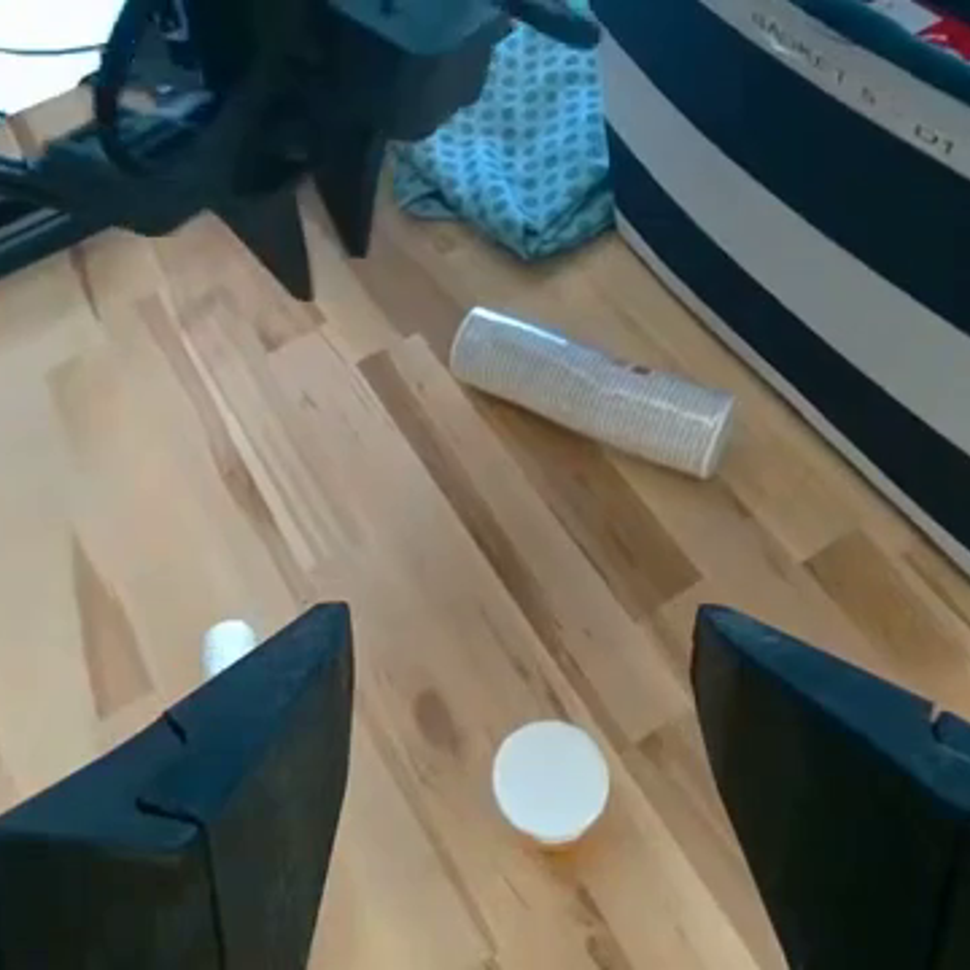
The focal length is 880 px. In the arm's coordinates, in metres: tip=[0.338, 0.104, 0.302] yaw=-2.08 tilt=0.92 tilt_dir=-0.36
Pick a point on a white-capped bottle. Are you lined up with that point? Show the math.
White-capped bottle: pixel (548, 782)
Where the gripper would land if lowered vertically: (625, 915)
Gap right in the picture ≈ -0.023 m
Gap up in the picture ≈ 0.041 m
Picture right, in the arm's axes = (cos(yaw), sin(yaw)) = (cos(-2.08), sin(-2.08)) = (-0.487, -0.873)
Picture up, in the arm's axes = (-sin(yaw), cos(yaw)) = (0.873, -0.487)
Move = gap right × picture right + gap up × picture up = -0.023 × (-0.487, -0.873) + 0.041 × (0.873, -0.487) = (0.047, 0.000) m
Target = tip + move = (0.338, 0.104) + (0.047, 0.000) = (0.385, 0.104) m
Distance to move = √(0.047² + 0.000²) = 0.047 m
Lined up (within 0.02 m)? 0.047 ≥ 0.02, so no
